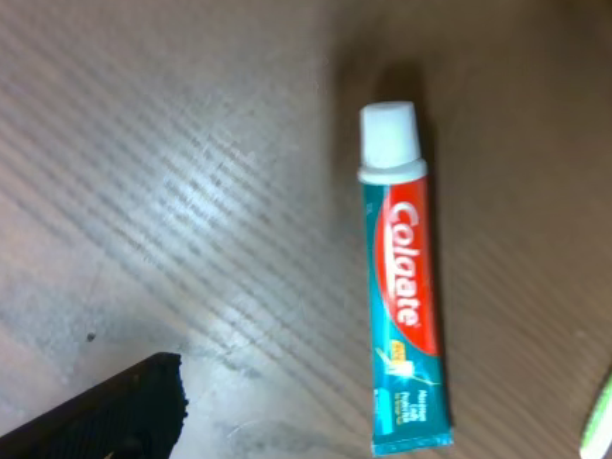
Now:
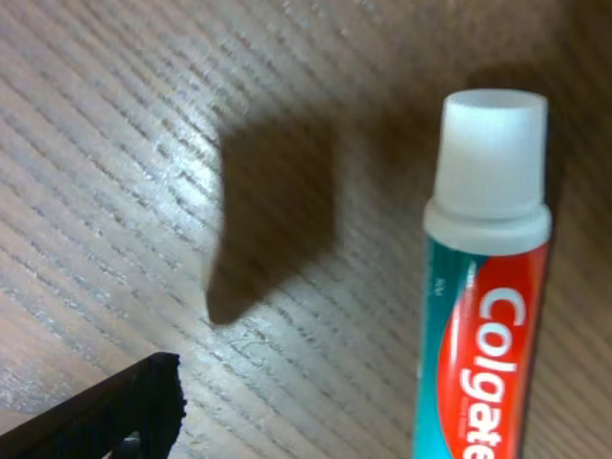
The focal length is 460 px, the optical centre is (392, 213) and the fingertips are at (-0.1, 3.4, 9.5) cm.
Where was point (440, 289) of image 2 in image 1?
[371, 209]
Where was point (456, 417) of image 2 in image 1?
[390, 290]
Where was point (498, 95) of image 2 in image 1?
[391, 107]
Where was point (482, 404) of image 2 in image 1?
[404, 279]
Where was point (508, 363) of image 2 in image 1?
[414, 250]
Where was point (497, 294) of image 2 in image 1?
[401, 206]
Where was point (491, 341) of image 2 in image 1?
[401, 235]
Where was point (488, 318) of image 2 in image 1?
[398, 221]
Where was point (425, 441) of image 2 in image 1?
[375, 314]
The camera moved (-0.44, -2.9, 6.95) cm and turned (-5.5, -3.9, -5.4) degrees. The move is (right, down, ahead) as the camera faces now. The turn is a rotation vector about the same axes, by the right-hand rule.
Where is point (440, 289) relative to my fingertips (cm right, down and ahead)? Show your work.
Match in image 1: (371, 209)
Lens distortion: small
Without the rotation = (371, 209) rotated by (5.5, 3.9, 5.4) degrees = (405, 164)
Shift in y = 164 - 289 = -125 px
Pixels from centre = 164 - 213 = -49 px
Depth = (focal length * move down - pixels from centre * move ahead) / shift = (460 * (-2.9) - (-49) * 6.95) / (-125) = (-1334 - (-340.55)) / (-125) = -993.45 / (-125) = 7.9 cm
Right of the camera = (x - centre x) * depth / focal length = (440 - 392) * 7.9 / 460 = 0.8 cm
Down from the camera = (y - centre y) * depth / focal length = (289 - 213) * 7.9 / 460 = 1.3 cm
Offset = (right, down, depth) - fingertips = (0.8, 1.3, 7.9) - (-0.1, 3.4, 9.5) = (0.9, -2.1, -1.6) cm
Between the fingers? no
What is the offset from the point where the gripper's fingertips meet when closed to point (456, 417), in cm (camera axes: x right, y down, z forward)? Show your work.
Match in image 1: (390, 290)
Lens distortion: small
Without the rotation = (390, 290) rotated by (5.5, 3.9, 5.4) degrees = (416, 246)
Shift in y = 246 - 417 = -171 px
Pixels from centre = 246 - 213 = 33 px
Depth = (focal length * move down - pixels from centre * move ahead) / shift = (460 * (-2.9) - 33 * 6.95) / (-171) = (-1334 - 229.35) / (-171) = -1563.35 / (-171) = 9.1 cm
Right of the camera = (x - centre x) * depth / focal length = (456 - 392) * 9.1 / 460 = 1.3 cm
Down from the camera = (y - centre y) * depth / focal length = (417 - 213) * 9.1 / 460 = 4.0 cm
Offset = (right, down, depth) - fingertips = (1.3, 4.0, 9.1) - (-0.1, 3.4, 9.5) = (1.4, 0.6, -0.4) cm
Between the fingers? yes
